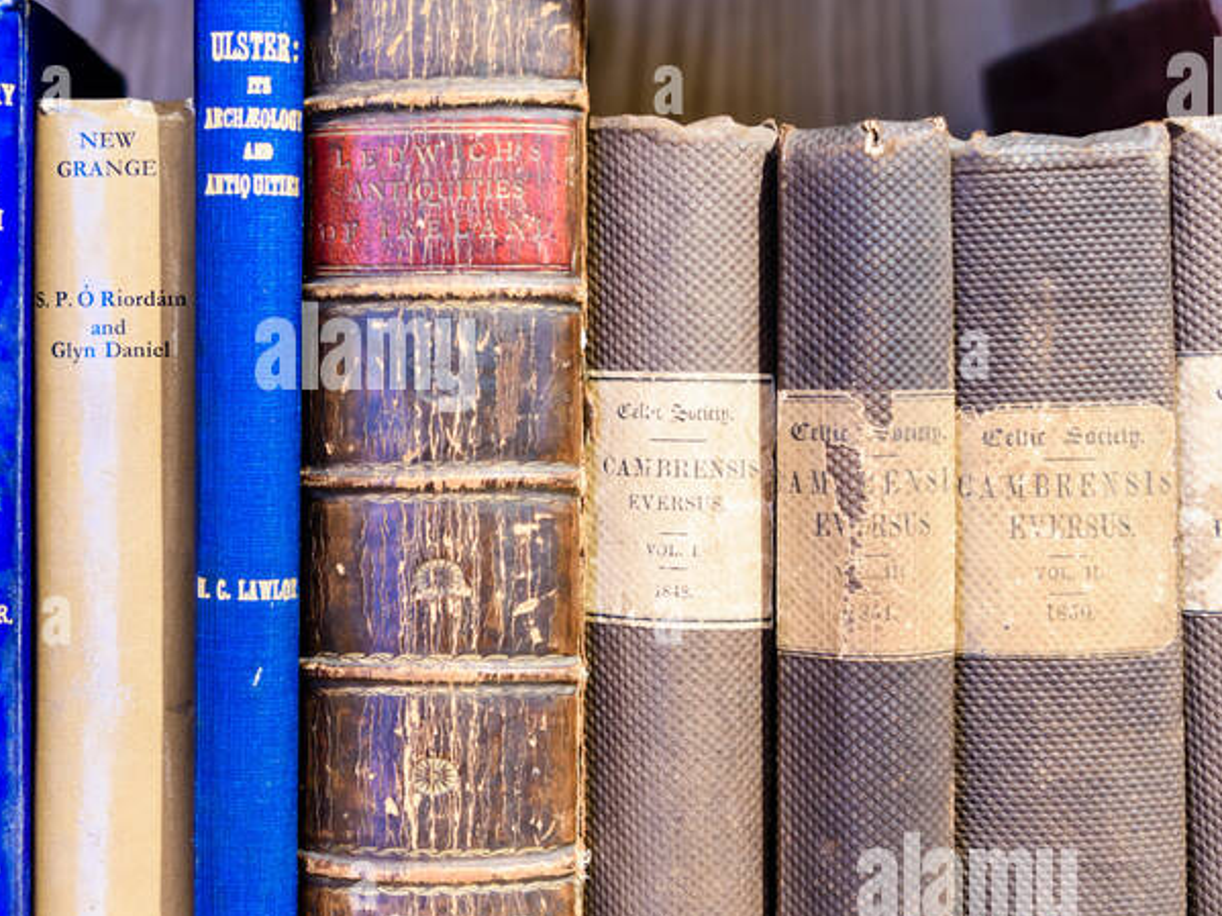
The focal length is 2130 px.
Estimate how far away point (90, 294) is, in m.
0.42
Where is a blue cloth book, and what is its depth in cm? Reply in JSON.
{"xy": [247, 545], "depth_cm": 40.6}
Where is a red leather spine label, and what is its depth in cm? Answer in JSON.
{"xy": [445, 192], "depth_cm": 40.1}
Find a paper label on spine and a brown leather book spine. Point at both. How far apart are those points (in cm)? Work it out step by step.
Paper label on spine: at (868, 525), depth ≈ 40.4 cm
Brown leather book spine: at (443, 525), depth ≈ 40.0 cm
Offset in the image plane ≈ 8.1 cm
Depth offset = 40.4 − 40.0 = 0.4 cm
Total distance = √(offset in the image plane² + depth offset²) = √(8.1² + 0.4²) = 8.1 cm
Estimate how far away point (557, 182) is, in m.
0.40
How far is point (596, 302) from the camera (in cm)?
41.7
